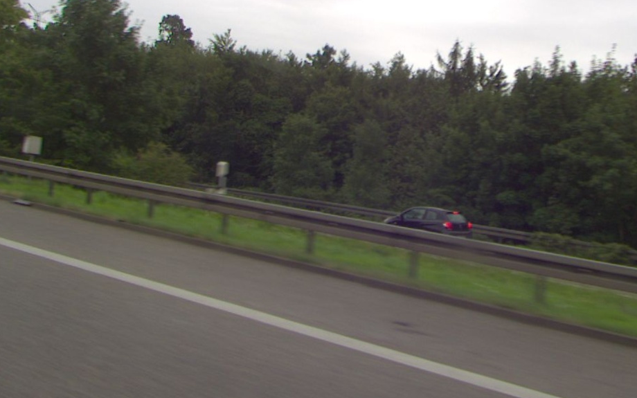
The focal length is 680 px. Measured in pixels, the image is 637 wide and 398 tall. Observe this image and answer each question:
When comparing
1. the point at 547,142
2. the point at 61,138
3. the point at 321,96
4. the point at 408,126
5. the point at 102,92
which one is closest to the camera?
the point at 61,138

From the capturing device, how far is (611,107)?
30.6 meters

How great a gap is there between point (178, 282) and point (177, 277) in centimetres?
33

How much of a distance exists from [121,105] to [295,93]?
1560 inches

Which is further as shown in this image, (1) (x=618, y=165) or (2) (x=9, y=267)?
(1) (x=618, y=165)

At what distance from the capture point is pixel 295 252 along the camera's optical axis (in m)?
10.9

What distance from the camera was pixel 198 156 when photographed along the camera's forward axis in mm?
69855

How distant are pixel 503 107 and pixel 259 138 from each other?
3200cm

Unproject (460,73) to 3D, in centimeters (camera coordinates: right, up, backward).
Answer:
(1146, 970, -5380)

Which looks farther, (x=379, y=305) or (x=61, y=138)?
(x=61, y=138)

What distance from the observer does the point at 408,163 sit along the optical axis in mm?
47051

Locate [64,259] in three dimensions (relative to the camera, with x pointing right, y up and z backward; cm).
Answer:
(-310, -71, -880)

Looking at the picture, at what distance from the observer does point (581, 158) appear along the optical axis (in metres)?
30.5

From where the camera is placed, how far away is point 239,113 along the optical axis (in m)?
63.3

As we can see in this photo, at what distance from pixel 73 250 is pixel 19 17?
23.0 meters

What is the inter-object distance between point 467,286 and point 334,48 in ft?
228

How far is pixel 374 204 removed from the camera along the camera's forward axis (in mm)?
39785

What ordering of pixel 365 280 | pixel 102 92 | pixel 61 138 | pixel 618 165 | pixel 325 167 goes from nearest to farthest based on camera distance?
pixel 365 280 → pixel 61 138 → pixel 102 92 → pixel 618 165 → pixel 325 167

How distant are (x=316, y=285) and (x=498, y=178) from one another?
92.8 ft

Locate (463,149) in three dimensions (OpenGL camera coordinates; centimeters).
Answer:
(813, 265, -3749)

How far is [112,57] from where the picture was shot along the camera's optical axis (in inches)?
1065

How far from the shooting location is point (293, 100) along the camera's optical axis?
230 ft

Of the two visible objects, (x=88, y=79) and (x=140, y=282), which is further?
(x=88, y=79)
